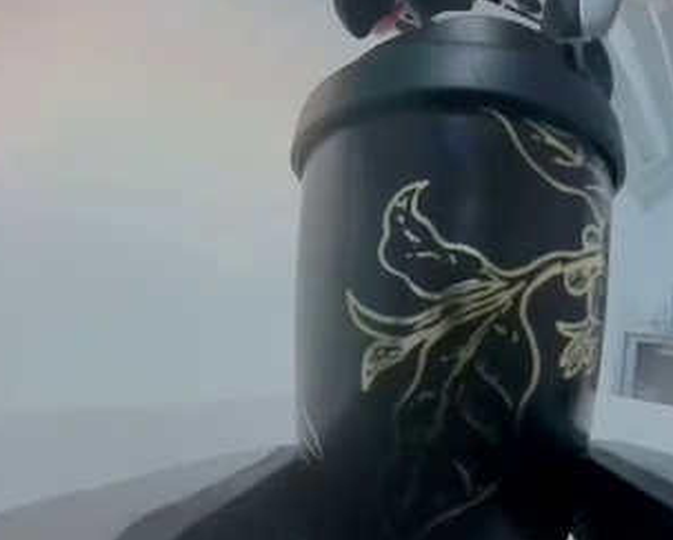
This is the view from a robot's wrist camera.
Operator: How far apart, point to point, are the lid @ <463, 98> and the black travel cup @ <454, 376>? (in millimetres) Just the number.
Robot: 67
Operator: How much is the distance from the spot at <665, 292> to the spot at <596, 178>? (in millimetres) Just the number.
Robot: 2611
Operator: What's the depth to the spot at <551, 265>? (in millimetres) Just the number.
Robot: 68
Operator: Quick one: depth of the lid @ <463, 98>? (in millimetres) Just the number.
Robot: 71
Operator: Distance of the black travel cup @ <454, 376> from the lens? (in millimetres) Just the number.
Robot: 71
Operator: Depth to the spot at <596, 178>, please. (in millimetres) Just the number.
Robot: 72
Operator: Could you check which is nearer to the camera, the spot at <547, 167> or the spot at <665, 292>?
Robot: spot at <547, 167>
